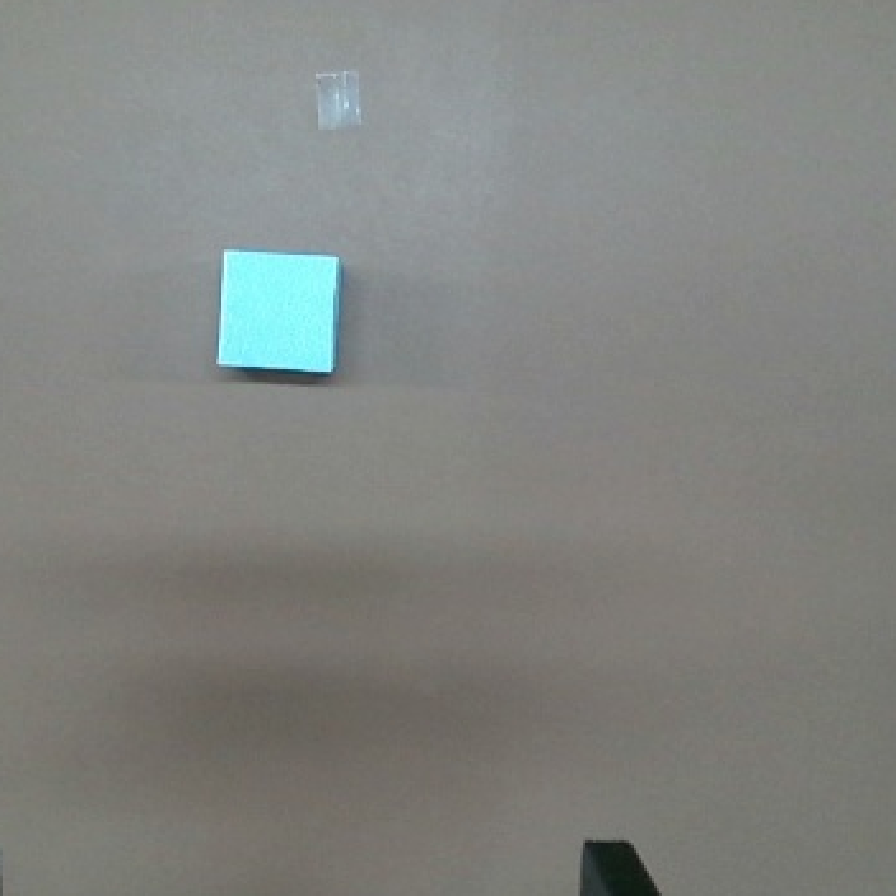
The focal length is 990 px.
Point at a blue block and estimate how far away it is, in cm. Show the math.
Pixel: (278, 309)
Edge pixels: (223, 308), (337, 315)
Apparent span = √((337 - 223)² + (315 - 308)²) = 114 px
Actual span ≈ 6.1 cm
Depth = focal length · actual span / apparent span = 990 · 6.1 / 114 = 53.0 cm
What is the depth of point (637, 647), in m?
0.61
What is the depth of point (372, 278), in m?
0.57
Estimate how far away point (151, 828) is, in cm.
63.2
